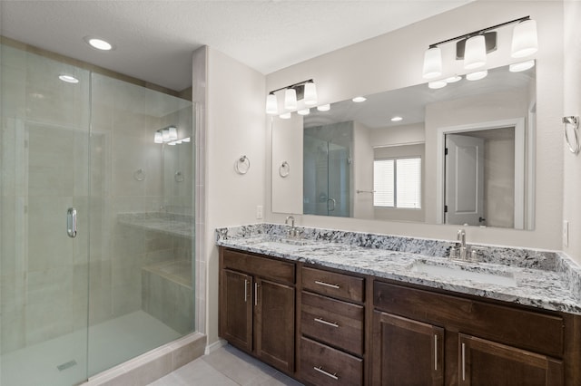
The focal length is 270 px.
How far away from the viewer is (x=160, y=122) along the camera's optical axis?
214cm

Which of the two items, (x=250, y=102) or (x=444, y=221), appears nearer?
(x=444, y=221)

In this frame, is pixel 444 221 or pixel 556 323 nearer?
pixel 556 323

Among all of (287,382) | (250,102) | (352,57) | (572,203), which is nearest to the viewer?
(572,203)

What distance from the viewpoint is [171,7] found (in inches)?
69.8

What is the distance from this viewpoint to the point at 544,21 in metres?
1.50

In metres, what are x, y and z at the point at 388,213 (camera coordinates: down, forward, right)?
(0.15, 2.02, 0.72)

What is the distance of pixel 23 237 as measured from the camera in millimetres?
1641

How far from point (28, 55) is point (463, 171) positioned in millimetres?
2774

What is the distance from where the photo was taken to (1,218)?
61.9 inches

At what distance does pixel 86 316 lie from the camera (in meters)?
1.81

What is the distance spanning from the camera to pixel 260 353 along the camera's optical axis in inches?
78.7

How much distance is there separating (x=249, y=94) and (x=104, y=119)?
122 cm

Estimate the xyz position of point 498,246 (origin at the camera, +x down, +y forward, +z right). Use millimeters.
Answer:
(315, 1601, 1216)

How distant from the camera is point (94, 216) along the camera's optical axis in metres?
1.82

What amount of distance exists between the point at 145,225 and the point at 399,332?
1.86 m

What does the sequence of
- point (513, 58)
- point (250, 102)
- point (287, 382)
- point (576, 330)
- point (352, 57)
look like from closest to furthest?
point (576, 330) → point (513, 58) → point (287, 382) → point (352, 57) → point (250, 102)

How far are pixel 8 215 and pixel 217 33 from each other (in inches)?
70.0

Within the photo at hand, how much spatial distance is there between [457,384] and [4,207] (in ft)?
8.34

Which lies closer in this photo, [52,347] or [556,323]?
[556,323]

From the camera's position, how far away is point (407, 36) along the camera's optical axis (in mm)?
1936

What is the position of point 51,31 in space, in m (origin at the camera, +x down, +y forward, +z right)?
(-1.19, 2.01, -1.75)

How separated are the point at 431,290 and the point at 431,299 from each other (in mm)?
43
